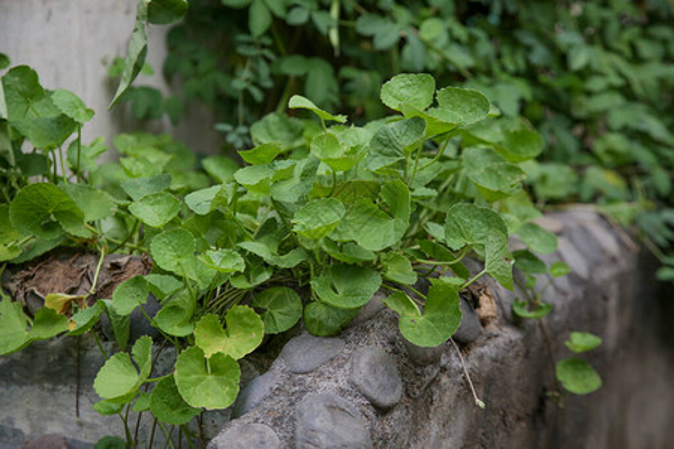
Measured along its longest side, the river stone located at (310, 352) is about 6 cm.
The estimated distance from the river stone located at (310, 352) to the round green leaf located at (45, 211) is 30 cm.
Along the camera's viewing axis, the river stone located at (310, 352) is 95 cm out.
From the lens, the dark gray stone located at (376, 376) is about 94 cm away.
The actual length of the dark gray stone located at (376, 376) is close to 6 cm.
